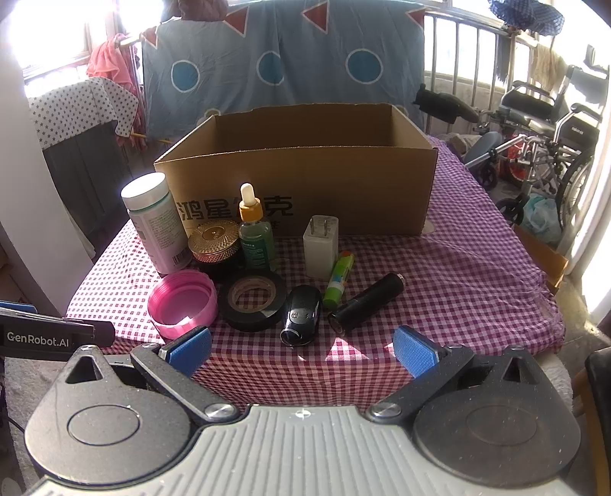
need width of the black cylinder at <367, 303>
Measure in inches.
0.8
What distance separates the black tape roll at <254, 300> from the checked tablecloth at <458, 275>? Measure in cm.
20.2
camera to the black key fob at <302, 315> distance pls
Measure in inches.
8.9
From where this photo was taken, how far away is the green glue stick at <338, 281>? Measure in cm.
25.4
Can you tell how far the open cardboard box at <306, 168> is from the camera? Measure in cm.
26.3
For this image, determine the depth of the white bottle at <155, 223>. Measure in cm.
24.8
